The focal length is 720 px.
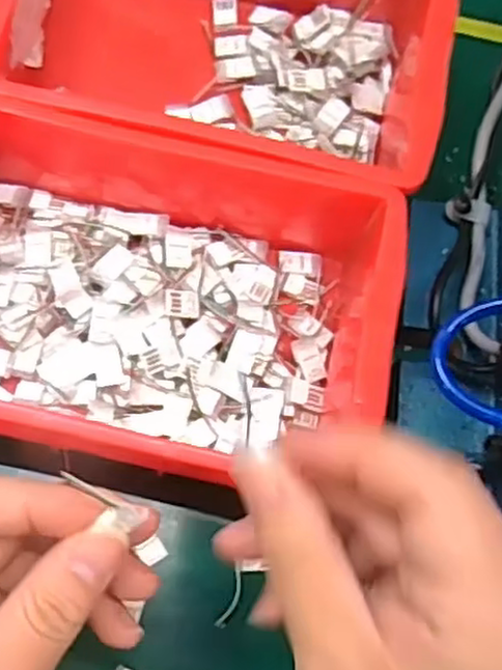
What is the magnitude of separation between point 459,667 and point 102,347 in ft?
0.64

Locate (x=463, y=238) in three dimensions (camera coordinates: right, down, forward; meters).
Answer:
(0.095, -0.041, 0.359)

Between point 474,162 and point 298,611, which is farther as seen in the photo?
point 474,162

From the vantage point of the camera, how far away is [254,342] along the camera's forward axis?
0.32m

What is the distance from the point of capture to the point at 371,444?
0.19m

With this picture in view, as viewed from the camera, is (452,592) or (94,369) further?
(94,369)

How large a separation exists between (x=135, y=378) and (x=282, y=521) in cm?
12.8

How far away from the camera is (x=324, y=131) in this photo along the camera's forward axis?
14.54 inches

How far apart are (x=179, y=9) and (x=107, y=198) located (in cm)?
11.5

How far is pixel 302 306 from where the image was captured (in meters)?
0.34

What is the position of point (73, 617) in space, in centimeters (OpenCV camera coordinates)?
(-5.1, 8.1, 19.3)

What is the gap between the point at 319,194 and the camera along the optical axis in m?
0.38

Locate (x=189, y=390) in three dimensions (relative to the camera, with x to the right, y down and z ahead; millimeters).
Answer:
(-28, 25, 311)

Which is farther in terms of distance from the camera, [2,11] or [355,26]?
[355,26]

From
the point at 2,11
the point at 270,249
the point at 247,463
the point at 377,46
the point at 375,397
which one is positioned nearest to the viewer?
the point at 247,463

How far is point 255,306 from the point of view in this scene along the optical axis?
33.2 centimetres

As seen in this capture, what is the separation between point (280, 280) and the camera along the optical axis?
13.48 inches

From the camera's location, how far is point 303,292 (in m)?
0.35

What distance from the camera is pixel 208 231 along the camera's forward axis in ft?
1.13

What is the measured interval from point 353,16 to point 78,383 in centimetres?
22.9

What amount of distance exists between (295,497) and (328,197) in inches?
8.14

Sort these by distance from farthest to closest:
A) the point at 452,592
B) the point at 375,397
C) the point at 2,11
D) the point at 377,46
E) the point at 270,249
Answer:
the point at 377,46
the point at 270,249
the point at 2,11
the point at 375,397
the point at 452,592
